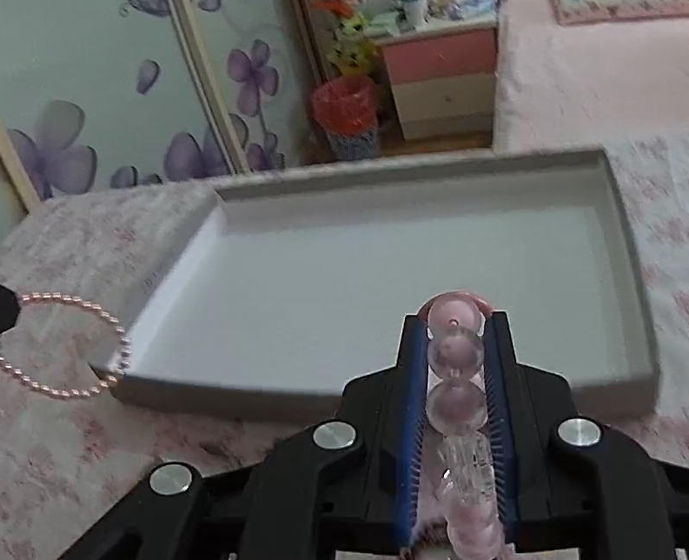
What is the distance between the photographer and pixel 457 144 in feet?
6.509

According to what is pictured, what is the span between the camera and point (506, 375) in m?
0.091

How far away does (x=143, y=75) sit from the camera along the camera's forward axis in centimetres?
138.6

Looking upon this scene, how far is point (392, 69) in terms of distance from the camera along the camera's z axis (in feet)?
6.395

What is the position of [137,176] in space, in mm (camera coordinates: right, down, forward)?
(-583, -263, 1396)

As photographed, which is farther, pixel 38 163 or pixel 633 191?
pixel 38 163

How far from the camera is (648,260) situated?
0.949 ft

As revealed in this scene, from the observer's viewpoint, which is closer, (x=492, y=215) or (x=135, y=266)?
(x=492, y=215)

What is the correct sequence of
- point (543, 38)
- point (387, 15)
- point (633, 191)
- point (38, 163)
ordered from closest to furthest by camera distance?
1. point (633, 191)
2. point (38, 163)
3. point (543, 38)
4. point (387, 15)

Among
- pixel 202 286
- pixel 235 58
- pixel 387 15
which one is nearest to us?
pixel 202 286

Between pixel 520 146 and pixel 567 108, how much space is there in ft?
0.633

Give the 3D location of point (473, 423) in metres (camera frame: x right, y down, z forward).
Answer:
(0.028, 0.033, 0.117)

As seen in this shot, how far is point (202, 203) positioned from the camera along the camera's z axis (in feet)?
1.479

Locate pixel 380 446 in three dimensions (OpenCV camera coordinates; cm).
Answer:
(0.5, 2.5, 7.8)

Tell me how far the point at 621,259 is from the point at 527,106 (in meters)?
0.986

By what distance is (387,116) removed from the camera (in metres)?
2.201

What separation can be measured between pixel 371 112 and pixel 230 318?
179.4 centimetres

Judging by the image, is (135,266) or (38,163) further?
(38,163)

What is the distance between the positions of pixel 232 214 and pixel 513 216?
9.48 inches

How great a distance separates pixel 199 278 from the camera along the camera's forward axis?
0.420 meters

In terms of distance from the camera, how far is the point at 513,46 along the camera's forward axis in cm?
146.6

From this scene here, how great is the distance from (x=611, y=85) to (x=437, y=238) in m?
1.034

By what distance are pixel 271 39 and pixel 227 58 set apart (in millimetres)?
355
